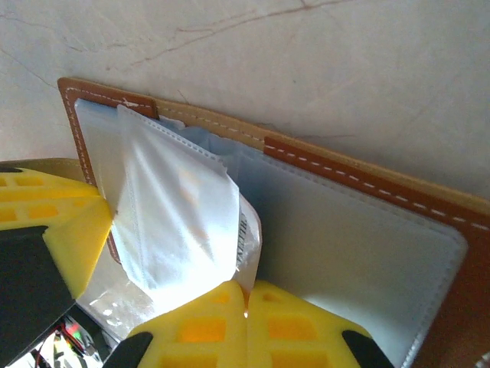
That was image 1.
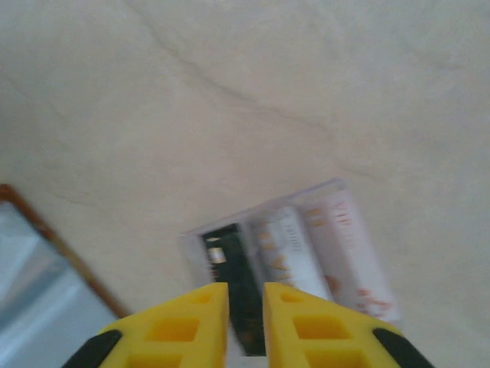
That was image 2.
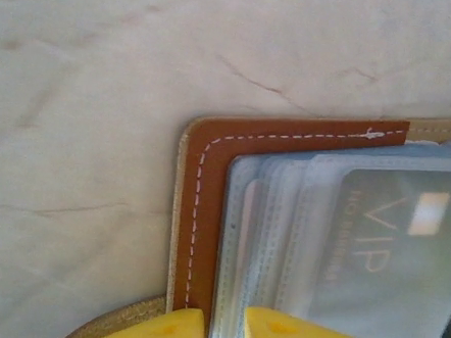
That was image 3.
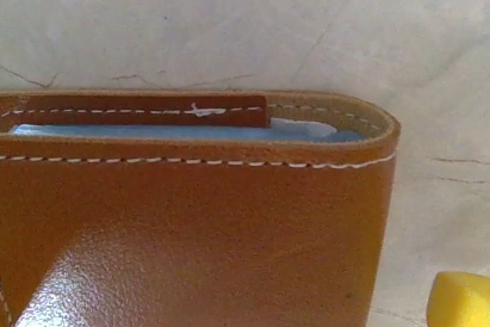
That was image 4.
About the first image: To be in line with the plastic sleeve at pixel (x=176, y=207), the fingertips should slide 0.024 m left.
